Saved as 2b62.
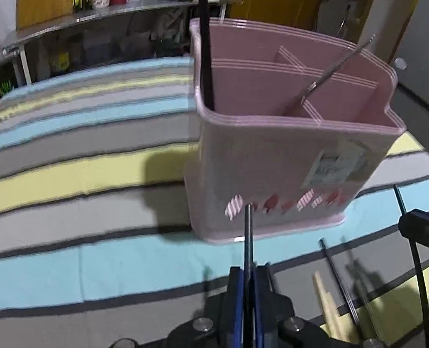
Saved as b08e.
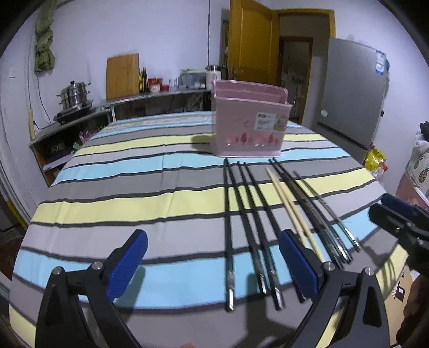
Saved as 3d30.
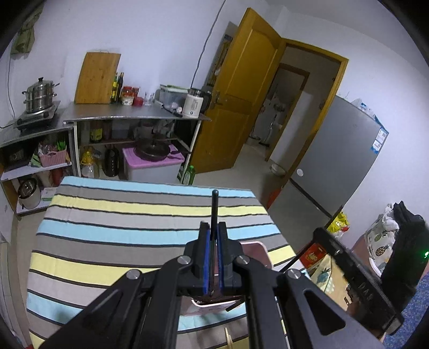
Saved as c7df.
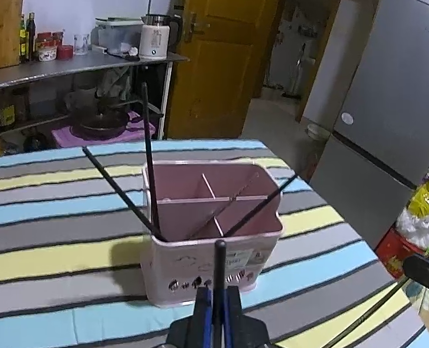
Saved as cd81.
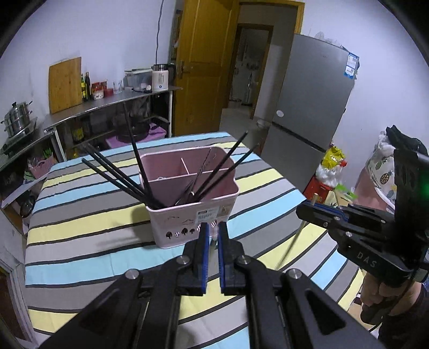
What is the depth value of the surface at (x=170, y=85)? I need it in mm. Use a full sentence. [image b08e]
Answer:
The photo places the surface at (x=170, y=85) at a depth of 1439 mm.
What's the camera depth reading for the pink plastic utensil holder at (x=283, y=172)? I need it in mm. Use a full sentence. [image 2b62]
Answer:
Looking through the camera, the pink plastic utensil holder at (x=283, y=172) is about 154 mm away.
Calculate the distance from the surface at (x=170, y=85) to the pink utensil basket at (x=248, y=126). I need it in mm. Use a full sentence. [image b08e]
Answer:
distance from the surface at (x=170, y=85) to the pink utensil basket at (x=248, y=126) is roughly 1554 mm
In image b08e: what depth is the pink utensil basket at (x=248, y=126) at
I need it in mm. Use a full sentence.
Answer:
The camera depth at the pink utensil basket at (x=248, y=126) is 275 mm.
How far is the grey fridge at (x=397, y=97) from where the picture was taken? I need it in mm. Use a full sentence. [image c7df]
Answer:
The camera depth at the grey fridge at (x=397, y=97) is 1001 mm.
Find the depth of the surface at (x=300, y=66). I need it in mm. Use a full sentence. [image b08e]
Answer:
The z-distance from the camera to the surface at (x=300, y=66) is 2657 mm.
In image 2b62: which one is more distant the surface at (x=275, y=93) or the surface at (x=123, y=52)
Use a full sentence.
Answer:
Seen from the camera, of the surface at (x=275, y=93) and the surface at (x=123, y=52) the further one is the surface at (x=123, y=52).
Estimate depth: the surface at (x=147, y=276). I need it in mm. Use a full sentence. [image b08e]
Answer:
The z-distance from the camera to the surface at (x=147, y=276) is 125 mm.
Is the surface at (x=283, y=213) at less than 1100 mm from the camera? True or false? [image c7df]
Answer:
True
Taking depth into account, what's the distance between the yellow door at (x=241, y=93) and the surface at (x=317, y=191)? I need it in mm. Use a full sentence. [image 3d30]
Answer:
The Euclidean distance from the yellow door at (x=241, y=93) to the surface at (x=317, y=191) measures 1214 mm.
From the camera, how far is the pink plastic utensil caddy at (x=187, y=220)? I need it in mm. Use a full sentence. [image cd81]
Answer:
The pink plastic utensil caddy at (x=187, y=220) is at a depth of 251 mm.
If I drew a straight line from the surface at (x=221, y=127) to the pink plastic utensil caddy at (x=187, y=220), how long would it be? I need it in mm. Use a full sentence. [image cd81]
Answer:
As the crow flies, the surface at (x=221, y=127) to the pink plastic utensil caddy at (x=187, y=220) is 2408 mm.
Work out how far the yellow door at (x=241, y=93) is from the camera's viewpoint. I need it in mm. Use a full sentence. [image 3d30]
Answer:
Looking through the camera, the yellow door at (x=241, y=93) is about 1539 mm away.
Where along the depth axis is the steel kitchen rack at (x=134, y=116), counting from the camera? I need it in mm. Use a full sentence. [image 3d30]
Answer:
Seen from the camera, the steel kitchen rack at (x=134, y=116) lies at a depth of 947 mm.
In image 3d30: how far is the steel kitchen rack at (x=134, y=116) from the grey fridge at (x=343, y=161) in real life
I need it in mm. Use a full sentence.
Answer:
The Euclidean distance from the grey fridge at (x=343, y=161) to the steel kitchen rack at (x=134, y=116) measures 1454 mm.
